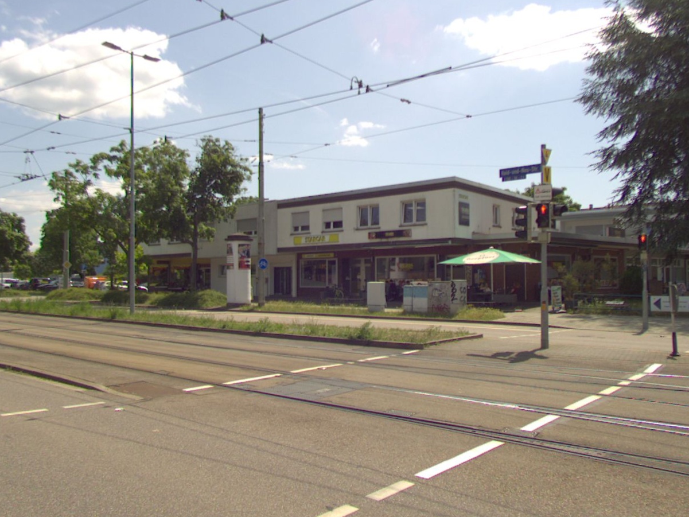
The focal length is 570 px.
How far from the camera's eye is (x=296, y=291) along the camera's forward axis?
41741mm

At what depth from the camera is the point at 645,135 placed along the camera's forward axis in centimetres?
2971

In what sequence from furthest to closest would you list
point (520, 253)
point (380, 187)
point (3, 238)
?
point (3, 238), point (380, 187), point (520, 253)

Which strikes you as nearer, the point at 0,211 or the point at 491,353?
the point at 491,353

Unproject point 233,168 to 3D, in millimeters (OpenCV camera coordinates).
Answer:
(-7121, -5616, 36443)

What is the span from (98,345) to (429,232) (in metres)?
21.8

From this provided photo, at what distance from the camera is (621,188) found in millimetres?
32640

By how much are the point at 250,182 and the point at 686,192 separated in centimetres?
2452

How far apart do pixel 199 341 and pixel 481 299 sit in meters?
18.0

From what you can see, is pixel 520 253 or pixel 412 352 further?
pixel 520 253

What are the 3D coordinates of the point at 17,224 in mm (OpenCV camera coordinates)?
(-34742, -3588, 59422)

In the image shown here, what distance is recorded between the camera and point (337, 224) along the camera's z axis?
3702 centimetres

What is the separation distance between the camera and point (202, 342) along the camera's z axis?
1409cm

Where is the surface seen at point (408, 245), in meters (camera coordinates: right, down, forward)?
(3.64, -0.71, 33.19)

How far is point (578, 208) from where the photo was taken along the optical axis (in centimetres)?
5676

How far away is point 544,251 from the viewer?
33.3m

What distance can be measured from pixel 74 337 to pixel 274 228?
25.5 metres

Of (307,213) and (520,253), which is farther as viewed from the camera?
(307,213)

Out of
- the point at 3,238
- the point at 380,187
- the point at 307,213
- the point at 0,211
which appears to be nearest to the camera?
the point at 380,187

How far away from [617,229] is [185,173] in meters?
27.9

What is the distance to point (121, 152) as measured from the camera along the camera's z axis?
41.3 metres

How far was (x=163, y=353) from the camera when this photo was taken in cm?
1205

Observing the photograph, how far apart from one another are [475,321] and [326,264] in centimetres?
1823
